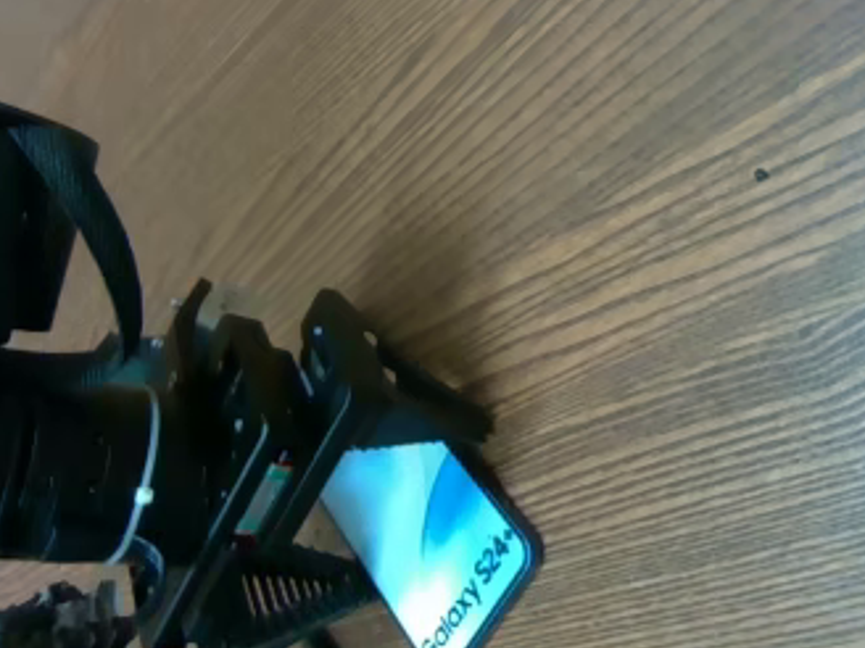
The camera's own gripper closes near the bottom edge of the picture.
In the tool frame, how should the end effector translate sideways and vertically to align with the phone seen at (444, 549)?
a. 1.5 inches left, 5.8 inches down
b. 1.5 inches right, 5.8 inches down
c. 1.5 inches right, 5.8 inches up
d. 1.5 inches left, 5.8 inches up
a
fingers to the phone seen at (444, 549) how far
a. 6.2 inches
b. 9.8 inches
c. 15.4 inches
b
